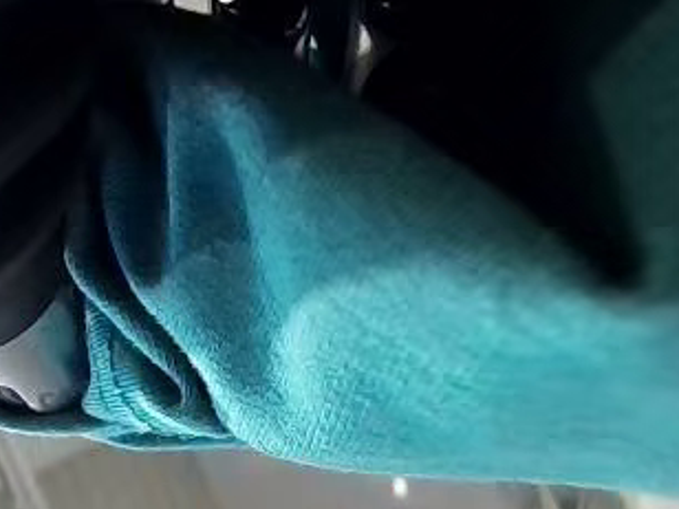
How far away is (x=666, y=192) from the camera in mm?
71

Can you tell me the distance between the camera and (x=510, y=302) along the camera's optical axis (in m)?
0.076

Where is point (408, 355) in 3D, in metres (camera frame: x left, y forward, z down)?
(-0.008, 0.086, 0.013)

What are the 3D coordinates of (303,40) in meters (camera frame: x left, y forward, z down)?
(0.006, 0.108, -0.032)

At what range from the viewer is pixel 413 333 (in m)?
0.083

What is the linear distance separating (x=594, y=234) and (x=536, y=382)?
21 millimetres

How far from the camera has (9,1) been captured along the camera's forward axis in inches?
2.91

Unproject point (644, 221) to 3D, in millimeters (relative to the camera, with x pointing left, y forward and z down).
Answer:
(-27, 71, -2)

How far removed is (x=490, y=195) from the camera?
0.074m

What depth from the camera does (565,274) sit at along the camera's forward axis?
7.4cm

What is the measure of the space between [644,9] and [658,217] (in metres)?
0.019

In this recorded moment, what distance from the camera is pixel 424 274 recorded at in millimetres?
76

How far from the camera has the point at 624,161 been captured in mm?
73

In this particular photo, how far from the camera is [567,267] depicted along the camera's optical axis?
0.242 feet
